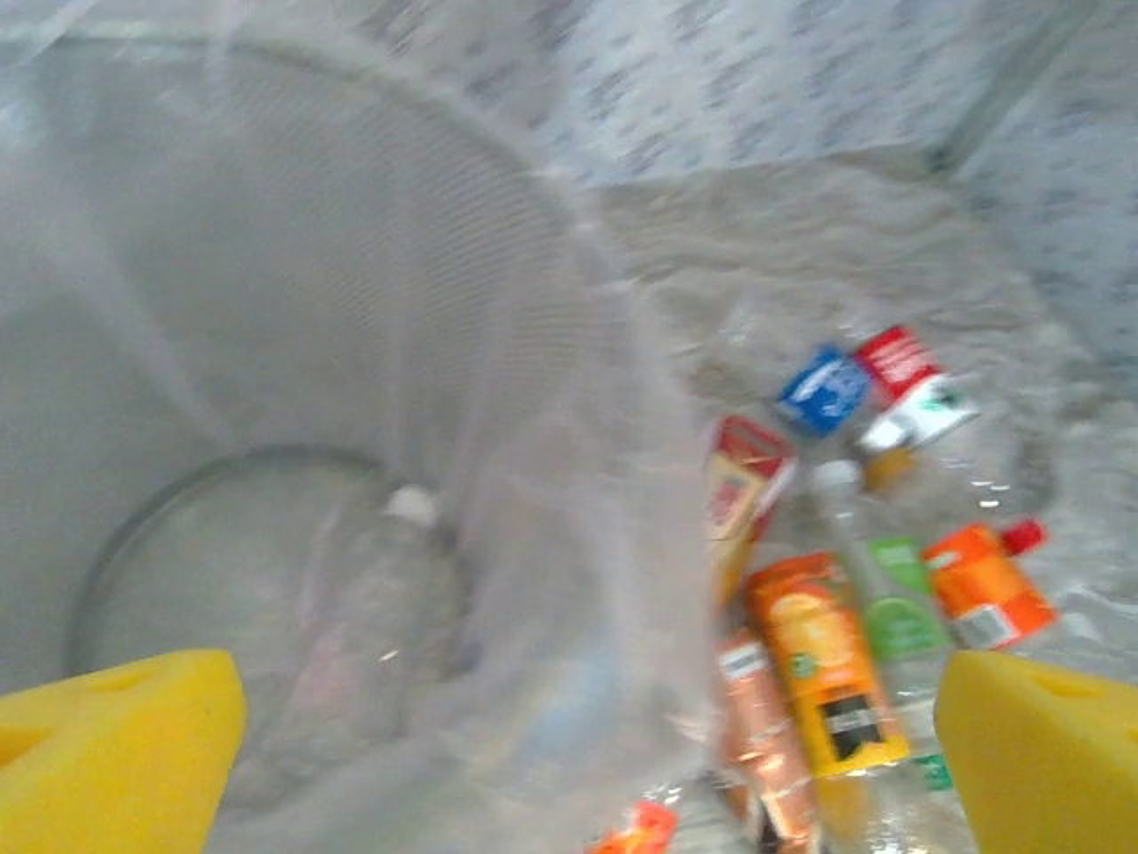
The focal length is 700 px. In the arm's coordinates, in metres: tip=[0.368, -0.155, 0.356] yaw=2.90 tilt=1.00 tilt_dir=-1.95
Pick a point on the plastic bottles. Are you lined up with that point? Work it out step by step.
Plastic bottles: at (904, 623)
Going straight down, the gripper lands at: (457, 806)
Offset right in the image: about 0.262 m
Offset up in the image: about 0.102 m
Image right, in the arm's axes = (cos(yaw), sin(yaw)) = (cos(2.90), sin(2.90)) = (-0.971, 0.239)
Image up, in the arm's axes = (-sin(yaw), cos(yaw)) = (-0.239, -0.971)
Move = offset right * image right + offset up * image up = 0.262 * (-0.971, 0.239) + 0.102 * (-0.239, -0.971) = (-0.279, -0.036) m
New position = tip + move = (0.368, -0.155) + (-0.279, -0.036) = (0.089, -0.191) m
Distance to move = sqrt((-0.279)^2 + (-0.036)^2) = 0.281 m
Lined up (within 0.02 m)? 0.281 >= 0.02, so no
